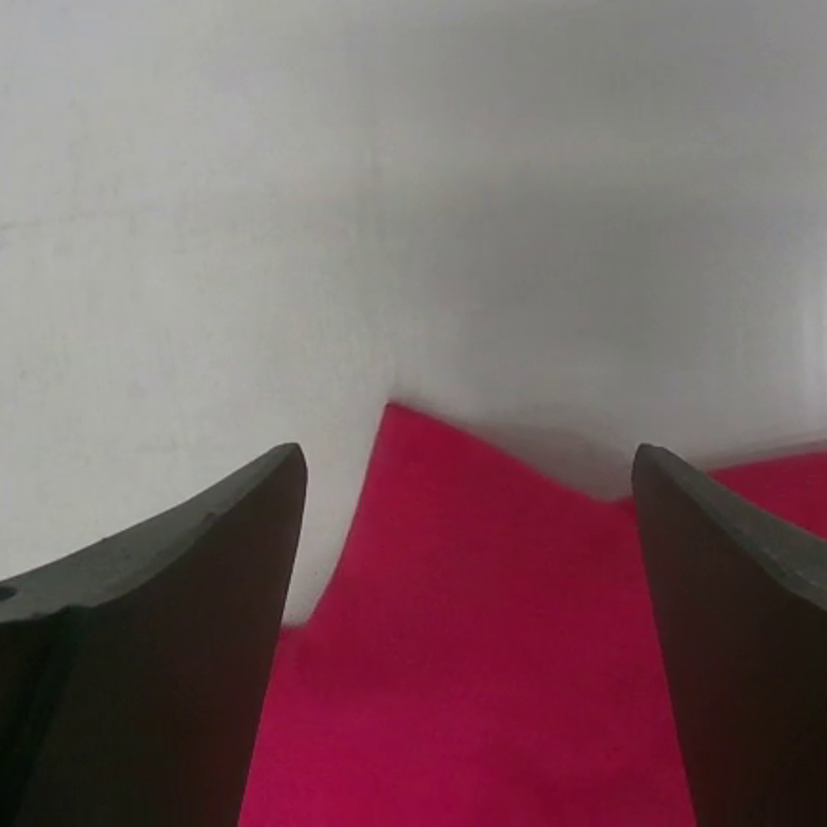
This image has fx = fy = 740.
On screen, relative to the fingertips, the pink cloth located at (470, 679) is lower.
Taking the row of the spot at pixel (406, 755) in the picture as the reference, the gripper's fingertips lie above it.
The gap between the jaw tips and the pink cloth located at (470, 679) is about 0.127 metres.
